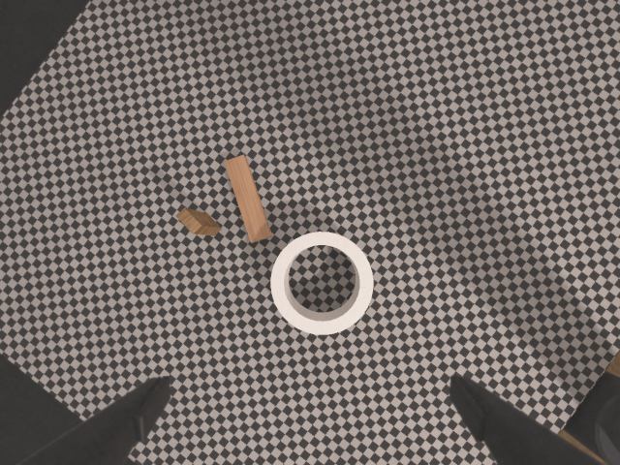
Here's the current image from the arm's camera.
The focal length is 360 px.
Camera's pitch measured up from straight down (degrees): 3
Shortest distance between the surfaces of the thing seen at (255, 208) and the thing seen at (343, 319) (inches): 0.9
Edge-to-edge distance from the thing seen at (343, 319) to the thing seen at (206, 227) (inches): 3.0
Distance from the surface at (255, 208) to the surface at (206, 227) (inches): 2.4
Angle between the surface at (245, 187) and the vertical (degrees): 90
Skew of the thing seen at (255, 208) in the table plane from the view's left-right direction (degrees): 71
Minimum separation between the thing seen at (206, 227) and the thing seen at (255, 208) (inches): 1.1
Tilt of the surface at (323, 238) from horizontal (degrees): 0
